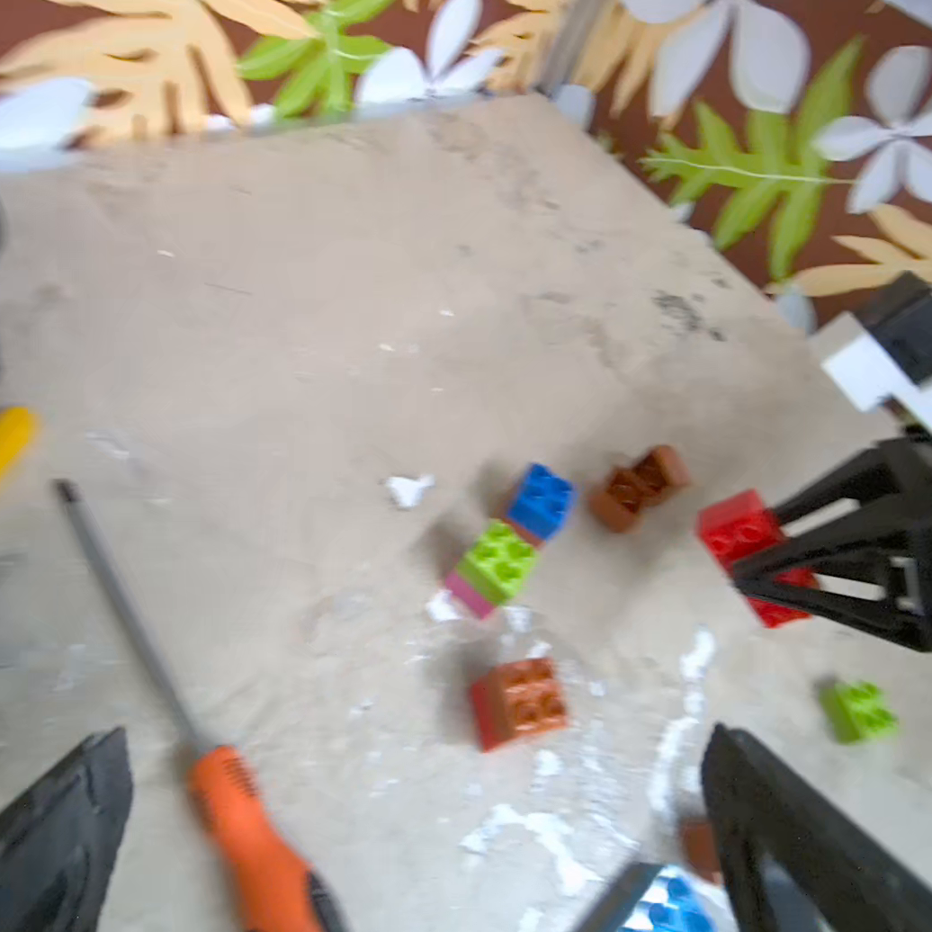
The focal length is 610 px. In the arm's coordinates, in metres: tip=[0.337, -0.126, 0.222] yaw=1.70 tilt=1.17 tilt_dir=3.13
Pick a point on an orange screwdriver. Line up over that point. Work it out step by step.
Orange screwdriver: pixel (290, 917)
Spot straight below the gripper: (265, 872)
Gap right in the image ≈ 0.010 m
Gap up in the image ≈ -0.013 m
Image right, in the arm's axes = (cos(yaw), sin(yaw)) = (cos(1.70), sin(1.70)) = (-0.129, 0.992)
Image up, in the arm's axes = (-sin(yaw), cos(yaw)) = (-0.992, -0.129)
Move = gap right × image right + gap up × image up = 0.010 × (-0.129, 0.992) + (-0.013) × (-0.992, -0.129) = (0.012, 0.012) m
Target = tip + move = (0.337, -0.126) + (0.012, 0.012) = (0.349, -0.114) m
Length of the move = √(0.012² + 0.012²) = 0.017 m
Already lined up (within 0.02 m)? 0.017 < 0.02, so yes
